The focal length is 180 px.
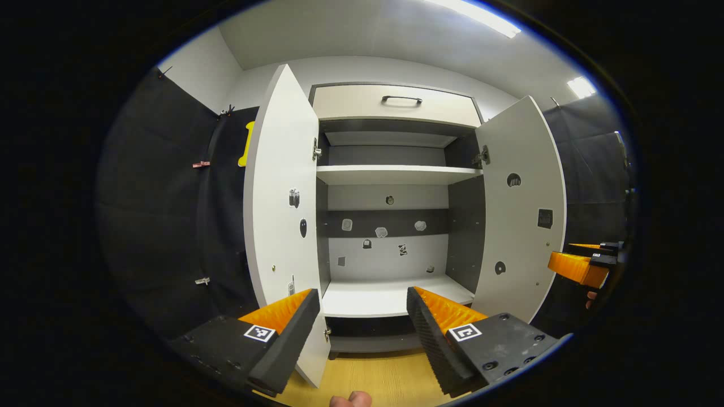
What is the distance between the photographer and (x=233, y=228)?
0.76 m

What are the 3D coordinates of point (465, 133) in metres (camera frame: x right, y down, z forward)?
(0.351, -0.275, 0.484)

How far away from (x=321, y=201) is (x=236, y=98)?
3.828ft

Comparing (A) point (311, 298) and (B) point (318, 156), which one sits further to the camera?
(B) point (318, 156)

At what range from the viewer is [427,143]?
672mm

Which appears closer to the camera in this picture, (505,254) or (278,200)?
(278,200)

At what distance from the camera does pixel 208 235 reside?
0.71 meters

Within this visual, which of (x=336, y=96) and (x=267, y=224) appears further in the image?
(x=336, y=96)

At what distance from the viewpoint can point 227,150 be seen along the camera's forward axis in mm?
765

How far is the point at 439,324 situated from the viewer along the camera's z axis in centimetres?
7.7

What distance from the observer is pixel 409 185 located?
0.73 m

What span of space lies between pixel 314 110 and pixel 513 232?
62.6cm

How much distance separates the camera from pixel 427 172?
1.554 feet

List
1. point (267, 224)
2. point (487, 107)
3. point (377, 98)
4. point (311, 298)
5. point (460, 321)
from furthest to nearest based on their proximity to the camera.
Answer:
point (487, 107)
point (377, 98)
point (267, 224)
point (311, 298)
point (460, 321)

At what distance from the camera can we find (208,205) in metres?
0.72

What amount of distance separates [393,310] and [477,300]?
0.26 metres

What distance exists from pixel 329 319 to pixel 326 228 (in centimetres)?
41.3

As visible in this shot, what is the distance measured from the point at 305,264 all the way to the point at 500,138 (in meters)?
0.57

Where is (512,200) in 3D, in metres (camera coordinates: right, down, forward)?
(0.350, -0.015, 0.309)

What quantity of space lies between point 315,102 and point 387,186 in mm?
455

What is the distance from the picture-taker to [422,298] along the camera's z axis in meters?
0.11

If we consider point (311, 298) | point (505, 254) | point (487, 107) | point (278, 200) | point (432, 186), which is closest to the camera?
point (311, 298)

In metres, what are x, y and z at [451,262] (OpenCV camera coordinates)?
(0.387, 0.269, 0.671)
